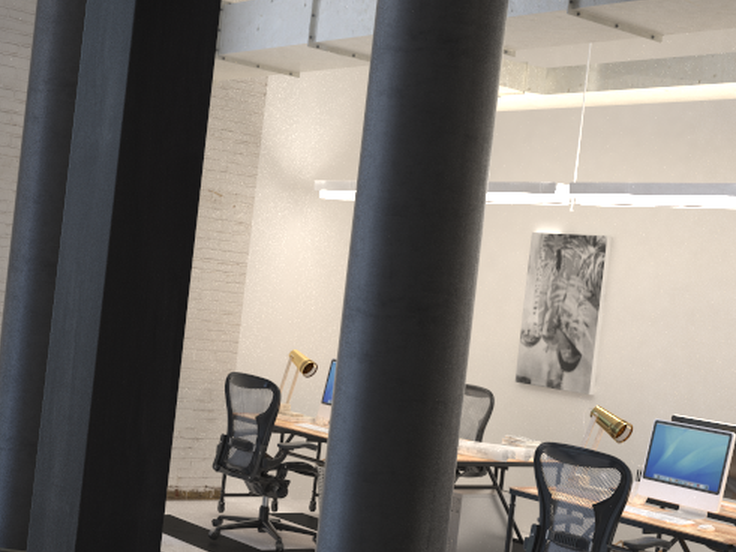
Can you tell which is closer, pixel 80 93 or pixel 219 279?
pixel 80 93

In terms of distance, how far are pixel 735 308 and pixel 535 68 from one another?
7.14 feet

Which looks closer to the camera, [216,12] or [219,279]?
[216,12]

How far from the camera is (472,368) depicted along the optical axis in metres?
11.1

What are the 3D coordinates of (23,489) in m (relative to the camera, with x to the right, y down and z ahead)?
(-1.99, 1.24, 7.52)

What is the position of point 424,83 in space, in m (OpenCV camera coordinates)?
(0.22, -0.75, 5.24)

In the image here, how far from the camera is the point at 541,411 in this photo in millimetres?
10481

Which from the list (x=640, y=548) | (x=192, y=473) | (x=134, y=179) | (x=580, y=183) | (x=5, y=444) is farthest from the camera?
(x=192, y=473)

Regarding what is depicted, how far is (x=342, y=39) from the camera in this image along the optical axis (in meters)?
6.97

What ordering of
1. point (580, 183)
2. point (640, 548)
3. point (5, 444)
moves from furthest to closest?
point (580, 183)
point (5, 444)
point (640, 548)

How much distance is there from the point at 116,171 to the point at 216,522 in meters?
7.16

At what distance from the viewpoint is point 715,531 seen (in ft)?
22.3

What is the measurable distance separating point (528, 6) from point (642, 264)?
427 centimetres

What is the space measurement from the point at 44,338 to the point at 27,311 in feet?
0.60

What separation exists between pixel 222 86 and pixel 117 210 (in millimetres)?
8051

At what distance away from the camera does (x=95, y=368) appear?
6.61 feet

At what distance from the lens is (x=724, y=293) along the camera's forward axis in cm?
940

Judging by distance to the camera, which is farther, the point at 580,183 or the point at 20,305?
the point at 580,183

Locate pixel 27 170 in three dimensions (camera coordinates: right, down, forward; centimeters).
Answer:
(-198, -62, 760)

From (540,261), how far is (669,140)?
4.55ft

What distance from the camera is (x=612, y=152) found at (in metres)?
10.2

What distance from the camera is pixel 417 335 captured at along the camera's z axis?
5222mm

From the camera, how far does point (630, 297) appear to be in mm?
9968
